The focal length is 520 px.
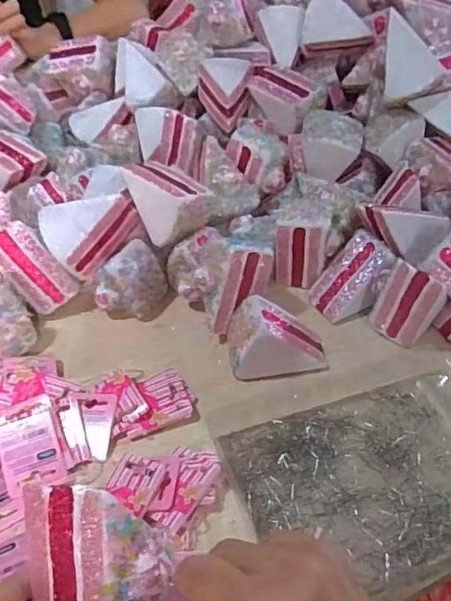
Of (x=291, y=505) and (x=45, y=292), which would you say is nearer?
(x=291, y=505)

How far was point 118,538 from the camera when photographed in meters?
0.23

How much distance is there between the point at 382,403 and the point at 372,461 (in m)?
0.07

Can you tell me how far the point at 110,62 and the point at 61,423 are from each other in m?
0.60

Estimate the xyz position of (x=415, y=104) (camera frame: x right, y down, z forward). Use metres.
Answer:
(0.233, -0.231, 0.661)

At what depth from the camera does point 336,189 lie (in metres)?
0.60

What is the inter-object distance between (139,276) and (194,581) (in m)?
0.37

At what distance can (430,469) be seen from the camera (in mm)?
407

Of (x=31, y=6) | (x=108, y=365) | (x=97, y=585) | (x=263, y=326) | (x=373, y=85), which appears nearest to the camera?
(x=97, y=585)

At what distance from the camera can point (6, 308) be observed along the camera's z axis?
50.2cm

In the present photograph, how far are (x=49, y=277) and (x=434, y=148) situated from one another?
45.7 cm

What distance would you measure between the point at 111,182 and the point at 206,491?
1.208 ft

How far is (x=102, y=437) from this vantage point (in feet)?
1.44

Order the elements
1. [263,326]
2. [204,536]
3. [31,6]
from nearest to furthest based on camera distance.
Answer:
1. [204,536]
2. [263,326]
3. [31,6]

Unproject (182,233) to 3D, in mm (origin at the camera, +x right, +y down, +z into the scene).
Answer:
(-43, -64, 555)

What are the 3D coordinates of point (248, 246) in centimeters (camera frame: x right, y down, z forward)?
(2.2, -4.6, 49.3)

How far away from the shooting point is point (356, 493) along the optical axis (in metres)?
0.39

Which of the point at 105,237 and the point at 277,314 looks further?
the point at 105,237

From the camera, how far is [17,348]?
1.687 feet

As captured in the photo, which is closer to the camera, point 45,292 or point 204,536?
point 204,536

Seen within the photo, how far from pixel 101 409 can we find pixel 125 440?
0.119ft

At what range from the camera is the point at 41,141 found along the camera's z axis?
30.14 inches

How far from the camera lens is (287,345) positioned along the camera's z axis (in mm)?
461
